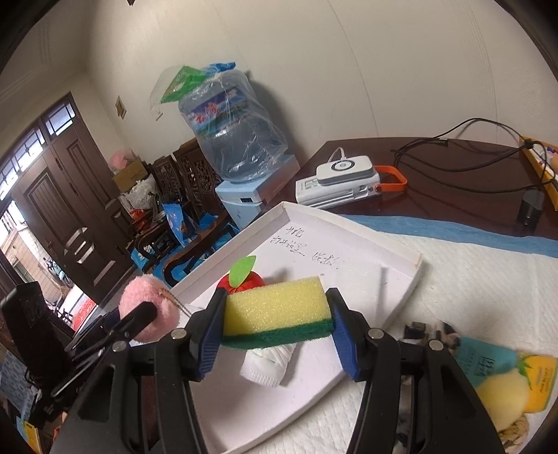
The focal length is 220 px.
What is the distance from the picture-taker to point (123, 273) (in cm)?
236.4

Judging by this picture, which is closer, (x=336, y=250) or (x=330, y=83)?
(x=336, y=250)

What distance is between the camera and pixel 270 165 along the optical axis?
0.666 meters

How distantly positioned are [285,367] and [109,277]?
10.102ft

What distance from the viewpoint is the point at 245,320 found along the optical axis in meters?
0.100

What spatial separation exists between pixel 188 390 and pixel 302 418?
16.1 cm

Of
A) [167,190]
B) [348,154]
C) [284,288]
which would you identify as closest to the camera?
[284,288]

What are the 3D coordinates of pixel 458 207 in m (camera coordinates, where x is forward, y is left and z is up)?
(0.240, -0.279, 0.044)

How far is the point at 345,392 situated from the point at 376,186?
0.980 feet

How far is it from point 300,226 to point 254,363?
0.773ft

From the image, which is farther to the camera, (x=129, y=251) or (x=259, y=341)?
(x=129, y=251)

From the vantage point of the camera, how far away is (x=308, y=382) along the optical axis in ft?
0.559

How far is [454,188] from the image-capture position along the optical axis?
27.0 cm

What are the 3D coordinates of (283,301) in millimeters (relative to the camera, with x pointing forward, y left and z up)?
(107, -4, -33)

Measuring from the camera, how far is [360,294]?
22.2cm

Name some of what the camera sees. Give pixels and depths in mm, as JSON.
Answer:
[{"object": "tray", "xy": [414, 262], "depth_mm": 188}, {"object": "sponge", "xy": [275, 310], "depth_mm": 103}]

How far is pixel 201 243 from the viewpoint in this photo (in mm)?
888

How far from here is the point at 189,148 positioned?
43.91 inches
